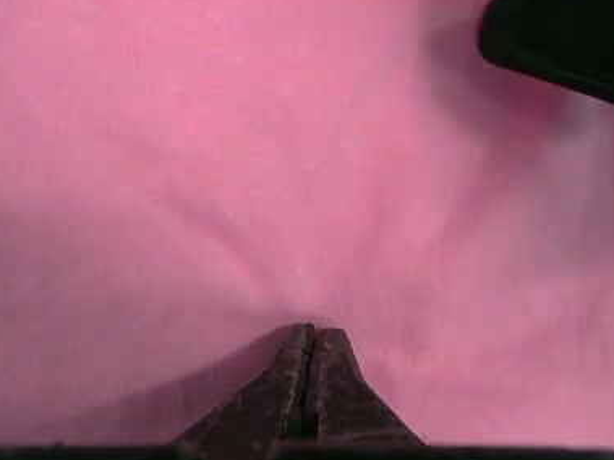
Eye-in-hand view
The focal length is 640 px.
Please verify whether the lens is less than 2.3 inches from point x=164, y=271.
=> No.
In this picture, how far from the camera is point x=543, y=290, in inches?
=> ~7.0 inches.
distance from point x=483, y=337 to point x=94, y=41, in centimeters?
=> ~11.8 centimeters.
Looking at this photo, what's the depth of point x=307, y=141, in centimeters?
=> ~15.2 centimeters.
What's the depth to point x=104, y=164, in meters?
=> ~0.133 meters.
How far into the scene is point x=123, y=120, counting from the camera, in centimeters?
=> ~13.5 centimeters.
